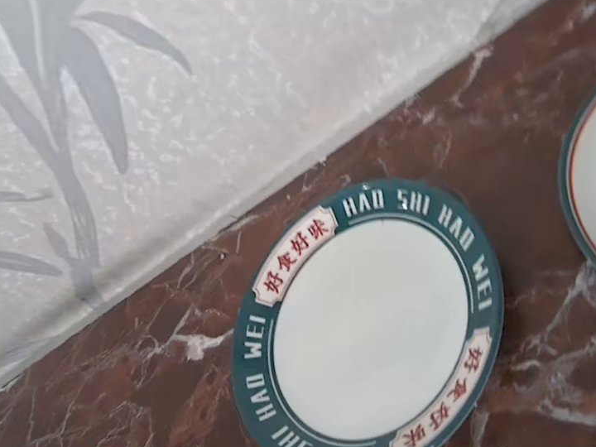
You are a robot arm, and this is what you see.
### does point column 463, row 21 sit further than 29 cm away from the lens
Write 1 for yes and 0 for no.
1

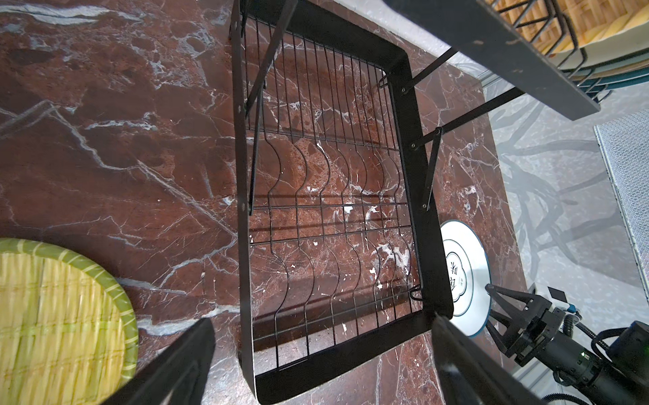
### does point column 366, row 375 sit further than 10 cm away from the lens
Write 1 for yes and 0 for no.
1

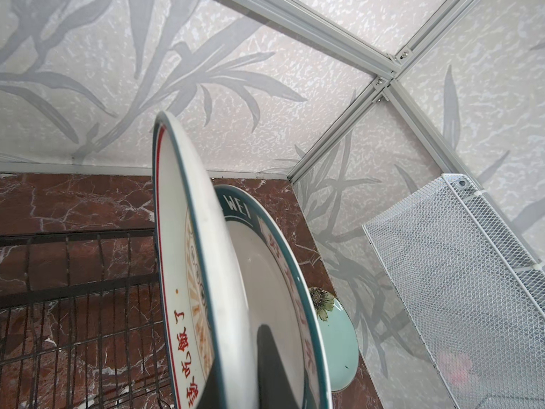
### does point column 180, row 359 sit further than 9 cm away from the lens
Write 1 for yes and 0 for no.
1

